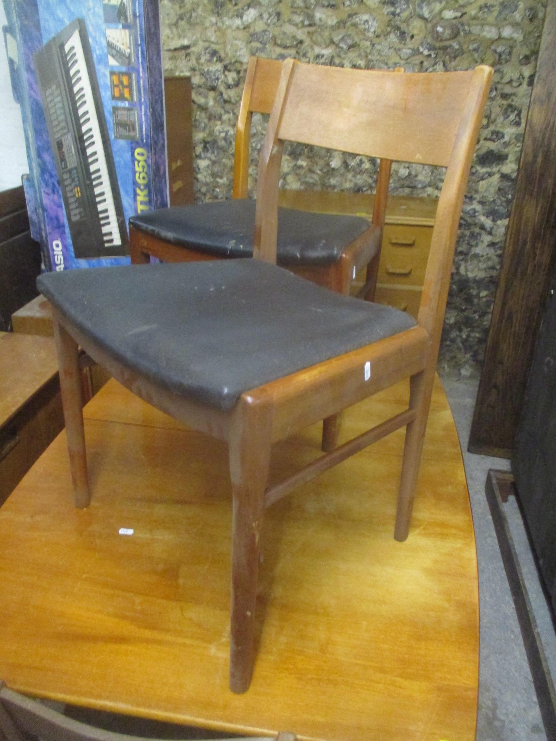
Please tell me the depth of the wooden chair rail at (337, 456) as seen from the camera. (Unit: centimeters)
Approximately 117.0 centimeters.

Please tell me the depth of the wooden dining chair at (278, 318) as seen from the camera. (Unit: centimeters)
Approximately 118.7 centimeters.

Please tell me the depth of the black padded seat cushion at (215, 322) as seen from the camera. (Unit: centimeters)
Approximately 115.4 centimeters.

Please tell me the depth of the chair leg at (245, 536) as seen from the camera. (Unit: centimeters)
Approximately 105.2 centimeters.

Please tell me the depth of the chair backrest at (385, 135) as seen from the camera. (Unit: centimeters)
Approximately 132.2 centimeters.

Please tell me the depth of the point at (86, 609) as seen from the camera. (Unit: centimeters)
Approximately 128.0 centimeters.

